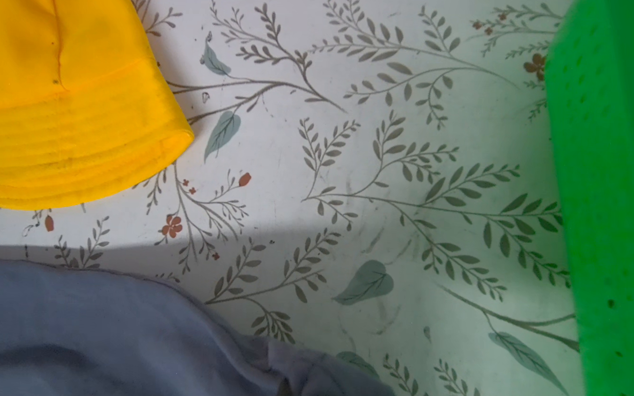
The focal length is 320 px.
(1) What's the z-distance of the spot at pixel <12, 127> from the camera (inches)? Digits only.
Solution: 7.7
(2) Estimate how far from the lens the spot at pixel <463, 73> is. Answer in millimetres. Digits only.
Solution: 185
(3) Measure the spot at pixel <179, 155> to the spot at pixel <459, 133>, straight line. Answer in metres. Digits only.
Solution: 0.162
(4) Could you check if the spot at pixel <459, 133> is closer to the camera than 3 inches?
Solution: No.
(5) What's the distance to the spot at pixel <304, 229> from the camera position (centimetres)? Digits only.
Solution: 17.8
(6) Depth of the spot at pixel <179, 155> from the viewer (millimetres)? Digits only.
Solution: 191
